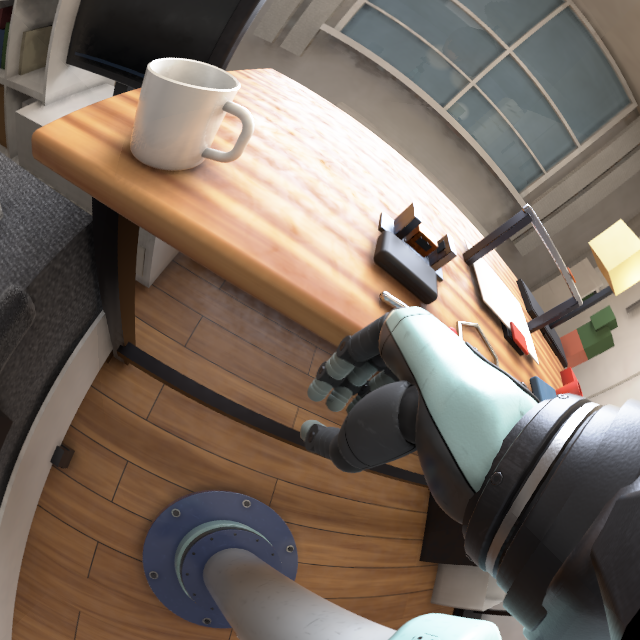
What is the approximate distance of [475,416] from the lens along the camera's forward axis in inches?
2.61

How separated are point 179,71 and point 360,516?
4.220 ft

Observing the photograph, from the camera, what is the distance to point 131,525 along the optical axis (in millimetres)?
519

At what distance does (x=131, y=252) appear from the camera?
15.36 inches

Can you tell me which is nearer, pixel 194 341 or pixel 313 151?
pixel 313 151

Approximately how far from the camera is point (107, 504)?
510 millimetres

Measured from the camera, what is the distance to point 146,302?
0.86 meters

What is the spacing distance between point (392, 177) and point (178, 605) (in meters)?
1.23

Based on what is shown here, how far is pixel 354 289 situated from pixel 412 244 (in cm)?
16.5

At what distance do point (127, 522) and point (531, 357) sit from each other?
1.19 metres

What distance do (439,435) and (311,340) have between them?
3.680 ft

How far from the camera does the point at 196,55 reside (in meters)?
0.42

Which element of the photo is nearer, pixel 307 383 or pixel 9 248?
pixel 9 248

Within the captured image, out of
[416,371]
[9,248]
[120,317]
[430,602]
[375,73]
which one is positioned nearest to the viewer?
[416,371]

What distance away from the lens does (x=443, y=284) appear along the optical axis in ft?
1.38

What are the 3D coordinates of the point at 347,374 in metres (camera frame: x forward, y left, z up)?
(0.196, -0.019, -0.038)

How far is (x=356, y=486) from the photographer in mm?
974

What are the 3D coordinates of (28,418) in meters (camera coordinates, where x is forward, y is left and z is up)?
(0.320, 0.574, -0.194)

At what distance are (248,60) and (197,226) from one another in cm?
257.4

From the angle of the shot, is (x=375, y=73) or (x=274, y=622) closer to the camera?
(x=274, y=622)

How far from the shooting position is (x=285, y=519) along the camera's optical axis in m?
0.78

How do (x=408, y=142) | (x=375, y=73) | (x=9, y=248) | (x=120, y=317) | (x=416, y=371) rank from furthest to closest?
(x=408, y=142) > (x=375, y=73) > (x=120, y=317) > (x=9, y=248) > (x=416, y=371)

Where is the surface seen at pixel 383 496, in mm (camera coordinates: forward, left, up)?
(1012, -267, -741)
